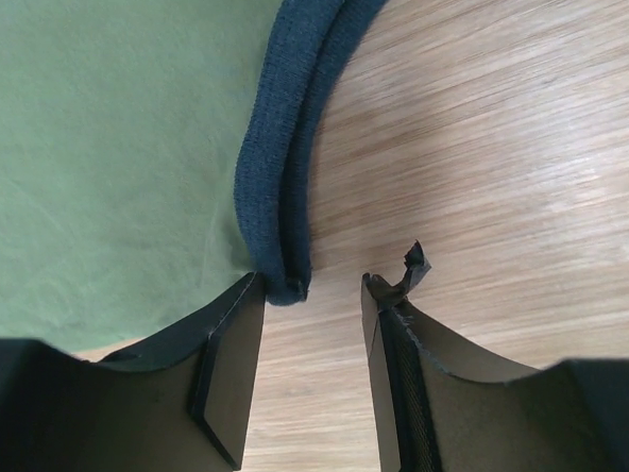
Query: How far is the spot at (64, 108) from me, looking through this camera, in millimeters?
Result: 158 millimeters
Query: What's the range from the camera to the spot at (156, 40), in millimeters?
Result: 139 millimeters
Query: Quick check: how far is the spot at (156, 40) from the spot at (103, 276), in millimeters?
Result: 105 millimeters
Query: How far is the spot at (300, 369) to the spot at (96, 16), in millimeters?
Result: 154 millimeters
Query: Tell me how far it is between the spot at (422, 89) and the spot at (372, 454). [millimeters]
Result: 157 millimeters
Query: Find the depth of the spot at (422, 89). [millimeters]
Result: 125 millimeters
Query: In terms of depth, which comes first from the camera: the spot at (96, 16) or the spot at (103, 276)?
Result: The spot at (96, 16)
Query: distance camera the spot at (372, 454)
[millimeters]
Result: 188 millimeters
